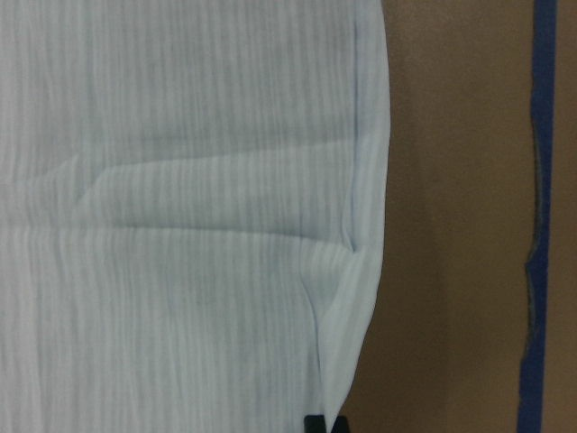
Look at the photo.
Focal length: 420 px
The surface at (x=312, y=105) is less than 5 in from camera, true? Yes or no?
No.
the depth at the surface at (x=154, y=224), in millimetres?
About 179 mm.
